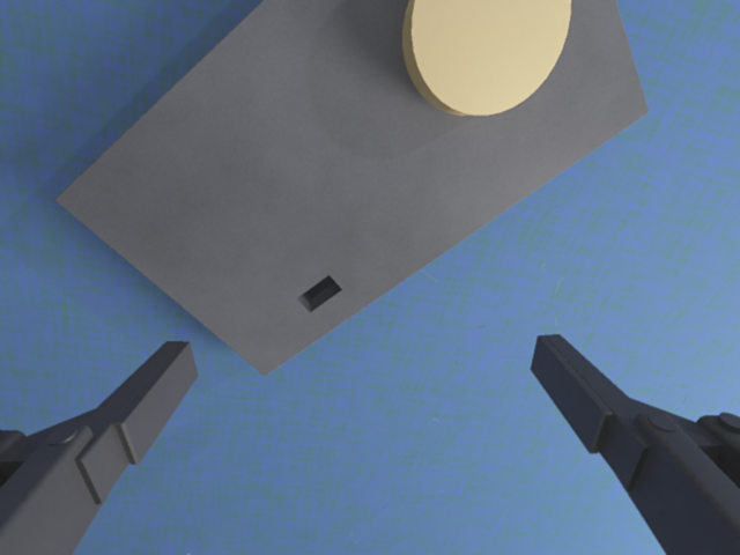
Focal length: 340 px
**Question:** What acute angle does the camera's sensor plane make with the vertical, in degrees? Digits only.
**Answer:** 64

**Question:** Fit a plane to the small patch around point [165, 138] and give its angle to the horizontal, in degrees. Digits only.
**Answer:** 0

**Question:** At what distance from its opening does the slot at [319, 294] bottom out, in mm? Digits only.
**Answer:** 13

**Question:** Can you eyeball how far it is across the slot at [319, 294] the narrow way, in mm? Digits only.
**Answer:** 9

